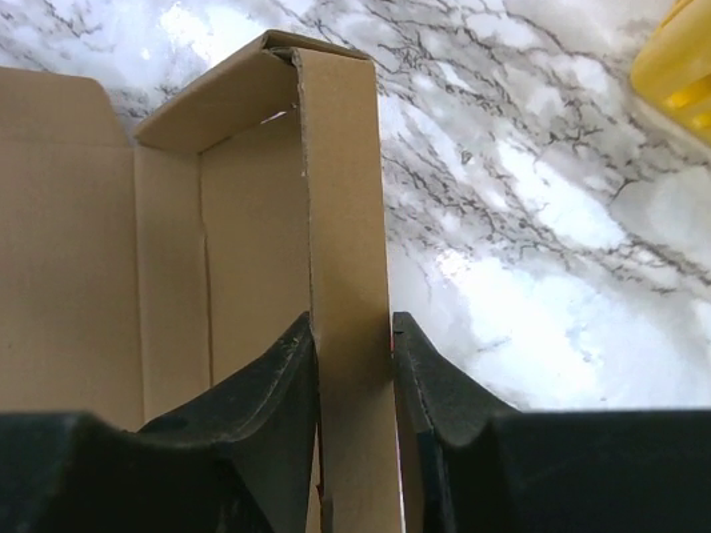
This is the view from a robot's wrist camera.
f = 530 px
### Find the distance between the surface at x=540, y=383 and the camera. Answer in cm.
Around 24.7 cm.

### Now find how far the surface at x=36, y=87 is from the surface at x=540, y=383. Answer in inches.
Roughly 10.4 in in a straight line.

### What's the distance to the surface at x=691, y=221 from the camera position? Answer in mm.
About 244 mm.

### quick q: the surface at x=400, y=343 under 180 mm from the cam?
Yep.

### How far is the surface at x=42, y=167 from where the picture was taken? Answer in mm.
Around 229 mm.

